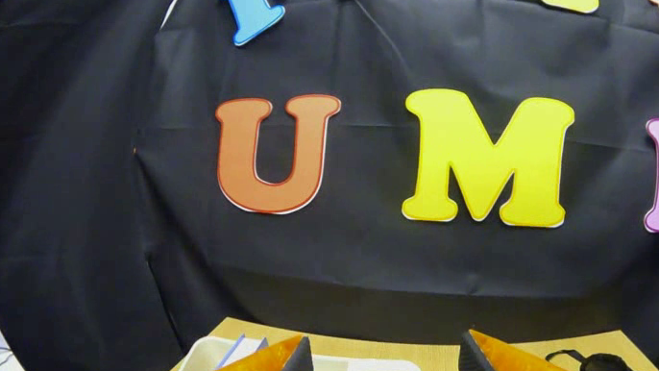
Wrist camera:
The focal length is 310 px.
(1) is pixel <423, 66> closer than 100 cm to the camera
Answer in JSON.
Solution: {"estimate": true}
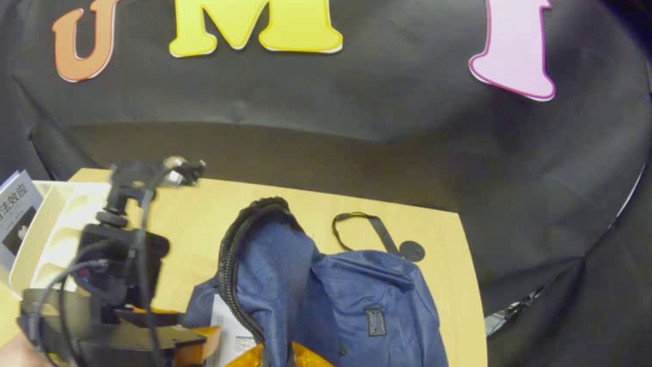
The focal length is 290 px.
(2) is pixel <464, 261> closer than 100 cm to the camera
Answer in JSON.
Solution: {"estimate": true}
